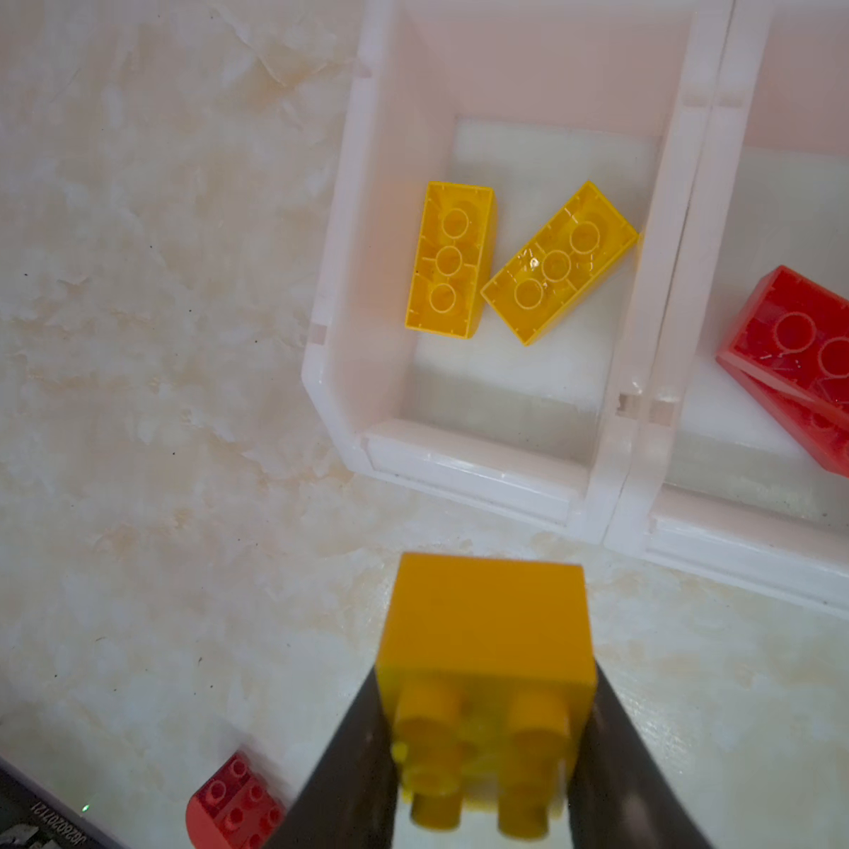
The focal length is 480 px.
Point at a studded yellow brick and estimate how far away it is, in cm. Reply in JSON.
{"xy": [484, 667], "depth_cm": 6.8}
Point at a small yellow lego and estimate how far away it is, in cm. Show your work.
Pixel: (565, 260)
Edge pixels: (532, 237), (587, 293)
Span in the image = √((587 − 532)² + (293 − 237)²) = 78 px
True span ≈ 3.4 cm
Distance = focal length × true span / span in the image = 480 × 3.4 / 78 = 20.9 cm
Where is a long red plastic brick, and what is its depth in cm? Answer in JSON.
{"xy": [820, 349], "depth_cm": 16.0}
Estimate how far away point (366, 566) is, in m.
0.259
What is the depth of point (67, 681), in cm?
31.2
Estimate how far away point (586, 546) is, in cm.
23.0
